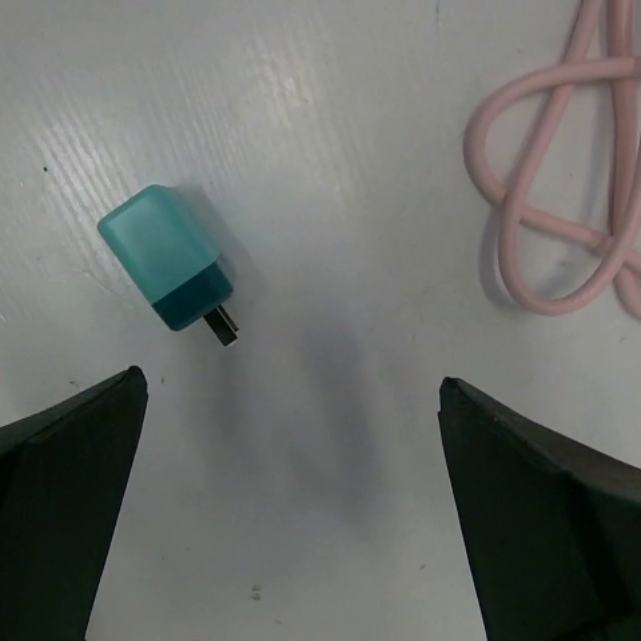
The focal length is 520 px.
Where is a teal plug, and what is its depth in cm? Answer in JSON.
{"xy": [155, 237], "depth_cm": 16.9}
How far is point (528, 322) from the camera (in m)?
0.238
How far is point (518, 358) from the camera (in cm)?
24.2
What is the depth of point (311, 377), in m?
0.231
